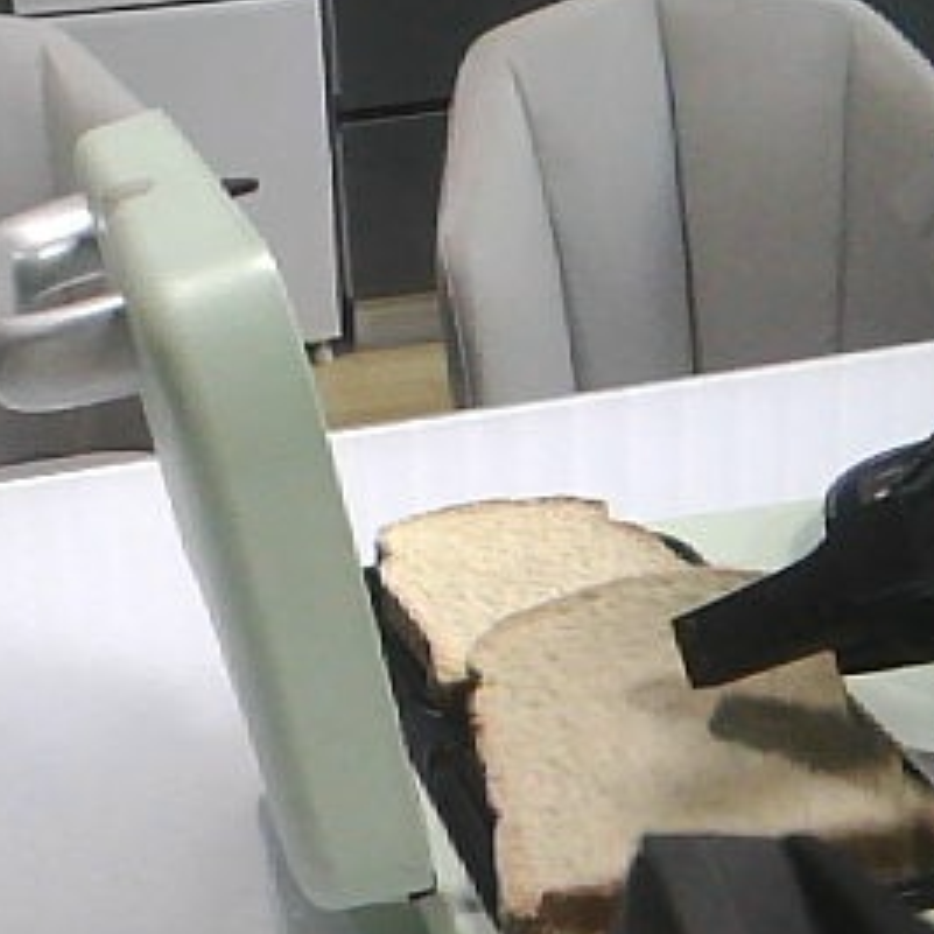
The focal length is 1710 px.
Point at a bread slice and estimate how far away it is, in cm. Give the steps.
Location: (603, 753)
Endpoints: (488, 785), (855, 709)
Size in the image = sqrt((855 - 488)^2 + (785 - 709)^2) = 375 px
Real size: about 10.4 cm
Depth = focal length * real size / size in the image = 1710 * 10.4 / 375 = 47.4 cm
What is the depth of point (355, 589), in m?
0.36
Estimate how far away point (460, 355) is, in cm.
135.9
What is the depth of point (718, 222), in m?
1.46
